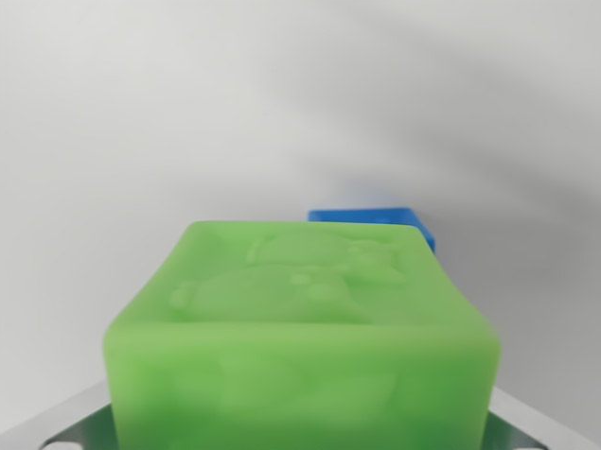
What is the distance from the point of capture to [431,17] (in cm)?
22.3

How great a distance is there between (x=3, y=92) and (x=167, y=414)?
22.3 cm

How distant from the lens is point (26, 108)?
0.236 metres

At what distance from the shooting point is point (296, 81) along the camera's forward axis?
0.232 meters

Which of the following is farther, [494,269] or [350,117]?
[494,269]

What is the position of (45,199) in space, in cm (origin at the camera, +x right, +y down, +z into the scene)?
(-13.0, -1.3, 24.9)

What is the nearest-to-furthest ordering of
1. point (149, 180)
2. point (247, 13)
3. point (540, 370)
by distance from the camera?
point (247, 13)
point (149, 180)
point (540, 370)

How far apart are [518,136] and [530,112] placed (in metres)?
0.012

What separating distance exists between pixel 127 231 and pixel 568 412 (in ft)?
0.886

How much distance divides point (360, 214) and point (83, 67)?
0.495ft

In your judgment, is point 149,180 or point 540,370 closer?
point 149,180

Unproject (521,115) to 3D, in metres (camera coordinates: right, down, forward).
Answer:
(0.108, -0.053, 0.234)

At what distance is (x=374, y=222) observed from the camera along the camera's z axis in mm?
233

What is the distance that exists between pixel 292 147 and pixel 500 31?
11.1 cm

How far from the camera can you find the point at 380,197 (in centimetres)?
24.7

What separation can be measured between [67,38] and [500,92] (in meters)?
0.206

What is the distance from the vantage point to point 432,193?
24.5 centimetres

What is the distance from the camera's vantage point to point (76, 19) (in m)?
0.225

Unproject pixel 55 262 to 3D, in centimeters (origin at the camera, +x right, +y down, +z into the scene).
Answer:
(-13.0, 2.0, 25.8)

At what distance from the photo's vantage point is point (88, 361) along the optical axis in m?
0.274

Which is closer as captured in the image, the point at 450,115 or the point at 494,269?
the point at 450,115

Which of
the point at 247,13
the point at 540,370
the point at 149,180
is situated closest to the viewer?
the point at 247,13

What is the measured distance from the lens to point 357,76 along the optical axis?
23.0cm
